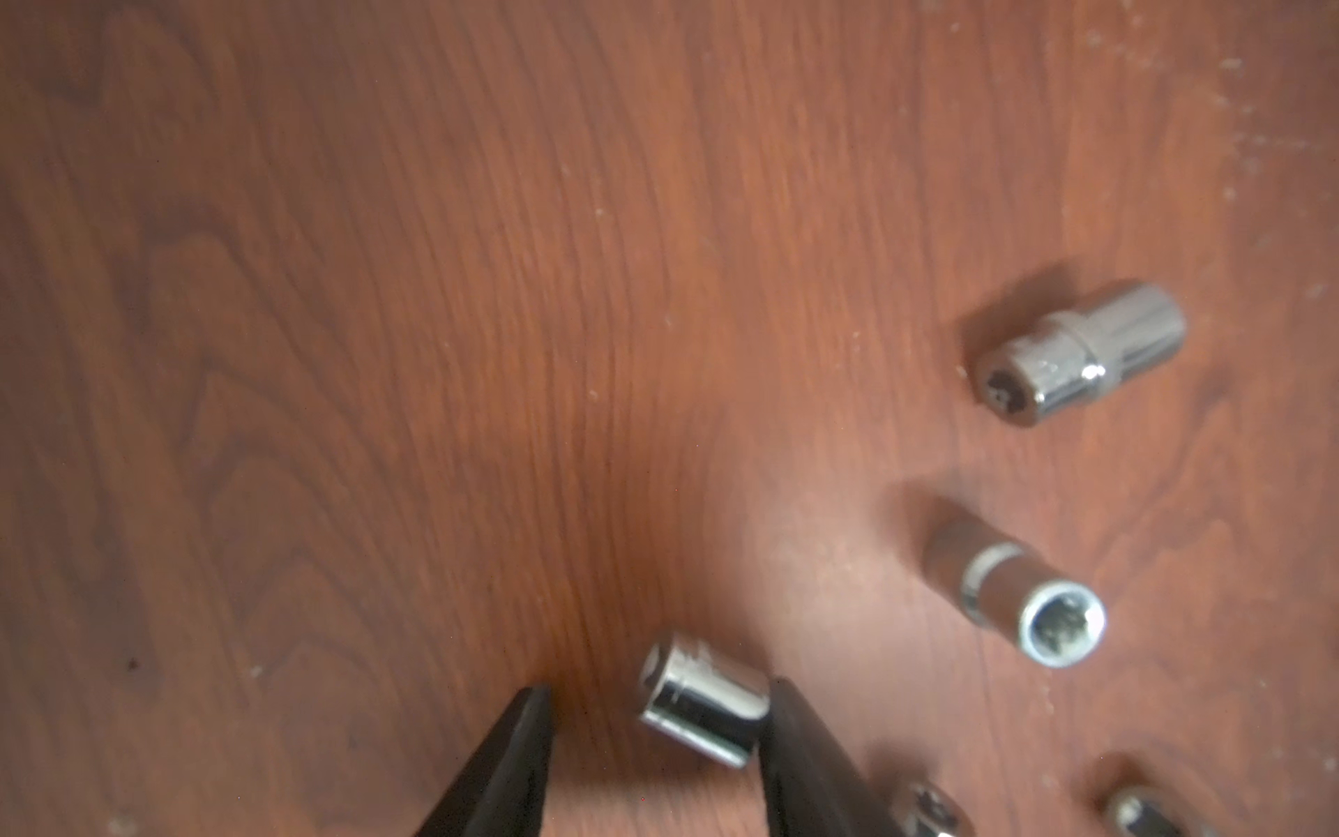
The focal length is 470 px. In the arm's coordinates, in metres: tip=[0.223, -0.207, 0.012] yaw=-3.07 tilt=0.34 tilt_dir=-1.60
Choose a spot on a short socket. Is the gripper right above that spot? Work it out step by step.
Short socket: at (706, 698)
Spot straight below the gripper: (660, 692)
Offset right in the picture ≈ 0.008 m
Offset up in the picture ≈ 0.003 m
Picture right, in the arm's axes = (cos(yaw), sin(yaw)) = (cos(-3.07), sin(-3.07)) = (-0.997, -0.072)
Picture up, in the arm's axes = (-sin(yaw), cos(yaw)) = (0.072, -0.997)
Move = offset right × picture right + offset up × picture up = 0.008 × (-0.997, -0.072) + 0.003 × (0.072, -0.997) = (-0.008, -0.004) m
Goal = tip + move = (0.223, -0.207) + (-0.008, -0.004) = (0.215, -0.211) m
Distance to move = √((-0.008)² + (-0.004)²) = 0.009 m
Lined up (within 0.02 m)? 0.009 < 0.02, so yes
